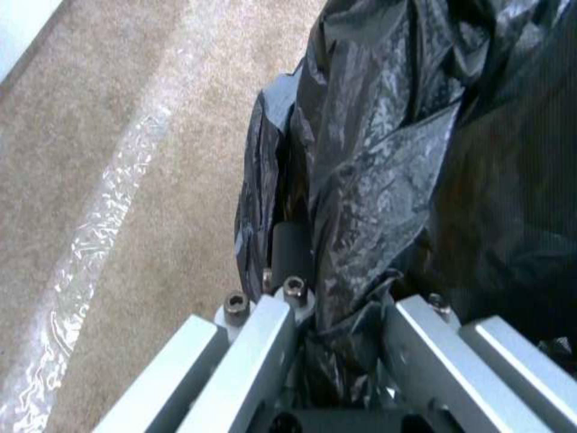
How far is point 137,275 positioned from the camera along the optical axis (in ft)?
1.15

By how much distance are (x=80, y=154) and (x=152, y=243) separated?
5.15 inches

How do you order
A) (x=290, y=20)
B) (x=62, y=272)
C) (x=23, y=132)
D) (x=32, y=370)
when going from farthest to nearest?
(x=290, y=20) > (x=23, y=132) > (x=62, y=272) > (x=32, y=370)

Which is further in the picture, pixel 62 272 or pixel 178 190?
pixel 178 190

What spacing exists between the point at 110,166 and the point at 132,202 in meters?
0.05

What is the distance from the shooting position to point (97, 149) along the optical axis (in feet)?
1.26

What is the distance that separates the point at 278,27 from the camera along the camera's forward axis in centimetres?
54.9

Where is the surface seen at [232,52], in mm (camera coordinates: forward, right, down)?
(499, -95, -210)

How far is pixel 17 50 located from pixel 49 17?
0.208 feet

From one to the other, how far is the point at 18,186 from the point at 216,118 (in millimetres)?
250

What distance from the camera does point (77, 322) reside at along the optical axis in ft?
1.05

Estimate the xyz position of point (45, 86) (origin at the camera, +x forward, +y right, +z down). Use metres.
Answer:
(0.390, -0.326, -0.130)

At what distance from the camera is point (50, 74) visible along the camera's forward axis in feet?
1.30

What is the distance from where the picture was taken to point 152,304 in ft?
1.14

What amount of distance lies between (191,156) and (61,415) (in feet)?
0.87

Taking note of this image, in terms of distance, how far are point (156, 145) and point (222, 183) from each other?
0.10 metres

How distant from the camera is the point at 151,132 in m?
0.41

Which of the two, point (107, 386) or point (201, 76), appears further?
point (201, 76)

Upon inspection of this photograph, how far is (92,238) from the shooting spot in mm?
350

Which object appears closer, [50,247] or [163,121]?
[50,247]

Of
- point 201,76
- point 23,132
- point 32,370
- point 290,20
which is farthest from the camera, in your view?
point 290,20

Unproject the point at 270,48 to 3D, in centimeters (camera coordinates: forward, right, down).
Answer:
(52.6, -3.3, -22.7)

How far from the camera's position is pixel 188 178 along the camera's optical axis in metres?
0.41
